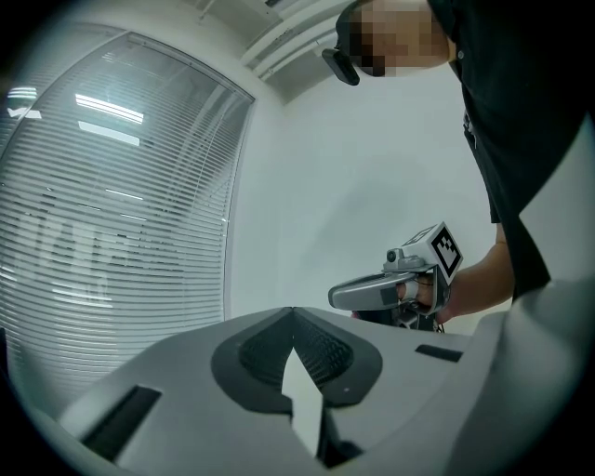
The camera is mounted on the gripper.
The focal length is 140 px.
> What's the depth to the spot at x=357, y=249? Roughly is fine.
That's 0.53 m.
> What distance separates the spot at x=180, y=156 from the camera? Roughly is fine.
Roughly 0.45 m from the viewpoint.
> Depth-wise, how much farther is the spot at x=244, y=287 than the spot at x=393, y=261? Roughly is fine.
Estimated 0.40 m.
